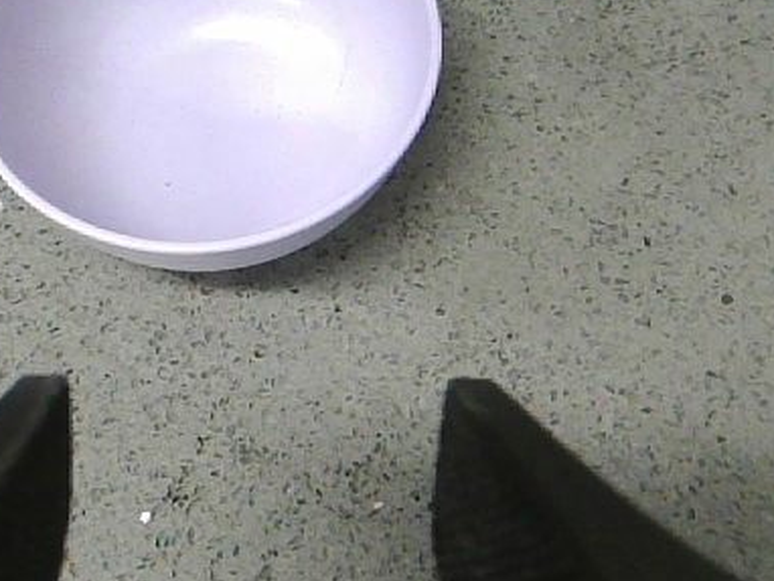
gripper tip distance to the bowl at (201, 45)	23 cm.
